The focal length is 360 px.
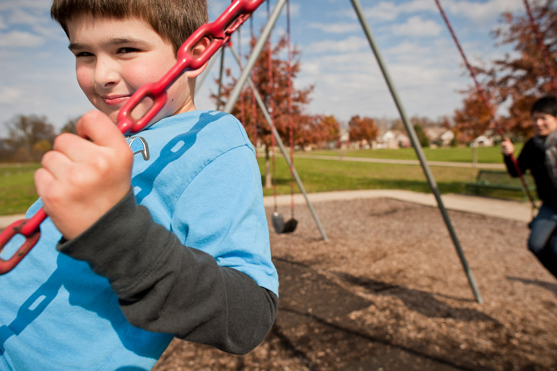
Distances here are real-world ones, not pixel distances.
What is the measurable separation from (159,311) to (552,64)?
427 inches

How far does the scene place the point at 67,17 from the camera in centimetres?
82

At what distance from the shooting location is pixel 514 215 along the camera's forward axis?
8172 millimetres

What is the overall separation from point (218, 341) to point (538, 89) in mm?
11344

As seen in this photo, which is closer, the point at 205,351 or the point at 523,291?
the point at 205,351

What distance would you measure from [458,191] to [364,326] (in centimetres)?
1022

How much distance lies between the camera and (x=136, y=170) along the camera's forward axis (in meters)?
0.77

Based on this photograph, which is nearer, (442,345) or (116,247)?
(116,247)

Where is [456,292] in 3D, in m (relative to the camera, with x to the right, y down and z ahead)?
(2.12, 1.28, 4.29)

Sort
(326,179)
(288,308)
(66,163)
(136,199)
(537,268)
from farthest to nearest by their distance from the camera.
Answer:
(326,179), (537,268), (288,308), (136,199), (66,163)

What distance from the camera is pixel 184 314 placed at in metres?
0.55

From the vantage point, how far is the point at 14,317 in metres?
0.80

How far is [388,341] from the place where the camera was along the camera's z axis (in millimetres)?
3174

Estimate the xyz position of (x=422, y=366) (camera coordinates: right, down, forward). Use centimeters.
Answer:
(112, 141, 281)

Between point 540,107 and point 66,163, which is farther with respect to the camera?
point 540,107

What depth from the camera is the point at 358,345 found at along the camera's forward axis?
3100 mm

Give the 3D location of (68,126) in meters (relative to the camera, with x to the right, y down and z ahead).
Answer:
(-11.12, -3.14, 19.05)

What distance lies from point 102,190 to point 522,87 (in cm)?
1154

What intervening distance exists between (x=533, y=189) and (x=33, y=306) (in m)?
11.6

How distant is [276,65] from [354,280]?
8934mm

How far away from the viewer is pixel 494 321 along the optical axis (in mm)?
3590

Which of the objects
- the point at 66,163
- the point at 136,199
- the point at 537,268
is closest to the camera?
the point at 66,163

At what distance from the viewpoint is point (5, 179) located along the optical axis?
81.0 feet
